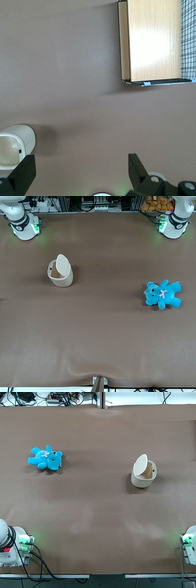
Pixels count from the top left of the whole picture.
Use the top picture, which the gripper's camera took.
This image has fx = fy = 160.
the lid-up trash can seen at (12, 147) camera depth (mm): 620
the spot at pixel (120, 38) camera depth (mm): 612
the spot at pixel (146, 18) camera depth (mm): 467
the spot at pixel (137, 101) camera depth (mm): 660
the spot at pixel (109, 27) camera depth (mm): 612
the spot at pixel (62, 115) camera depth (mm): 659
